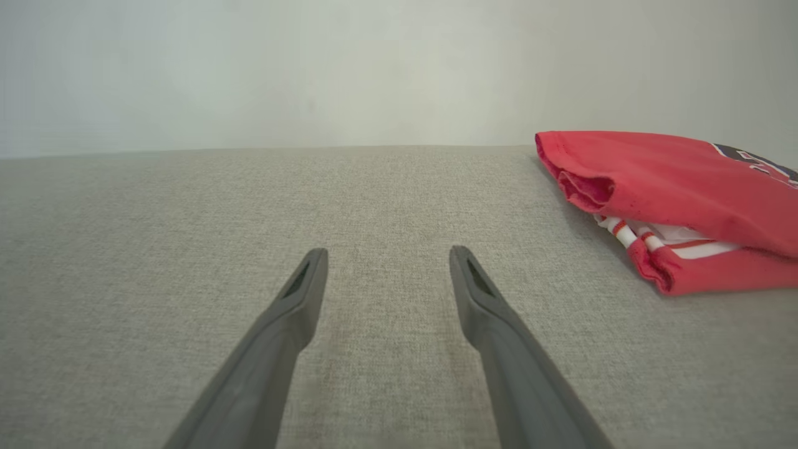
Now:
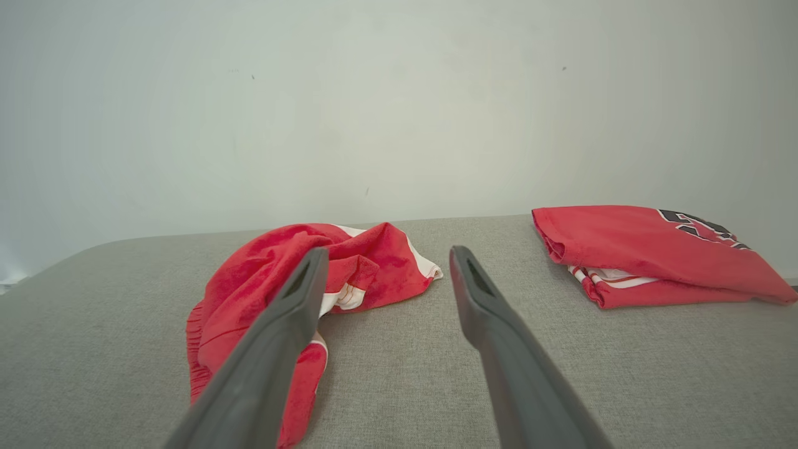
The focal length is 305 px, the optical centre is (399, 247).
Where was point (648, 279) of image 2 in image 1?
[727, 246]
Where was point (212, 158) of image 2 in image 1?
[84, 48]
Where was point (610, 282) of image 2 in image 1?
[673, 248]
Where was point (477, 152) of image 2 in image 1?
[459, 58]
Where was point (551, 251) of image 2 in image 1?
[573, 192]
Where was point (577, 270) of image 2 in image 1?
[622, 227]
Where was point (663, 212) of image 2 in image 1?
[720, 147]
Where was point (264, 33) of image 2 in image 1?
out of view
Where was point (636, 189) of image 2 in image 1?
[648, 127]
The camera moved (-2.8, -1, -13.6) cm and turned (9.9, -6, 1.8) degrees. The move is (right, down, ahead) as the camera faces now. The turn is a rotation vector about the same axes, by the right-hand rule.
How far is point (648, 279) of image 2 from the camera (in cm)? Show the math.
In image 1: (727, 246)
Lens distortion: too large to triangulate
Estimated depth ≈ 27.7 cm
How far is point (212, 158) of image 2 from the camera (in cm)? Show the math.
In image 1: (84, 48)
Lens distortion: too large to triangulate
Estimated depth ≈ 66.0 cm
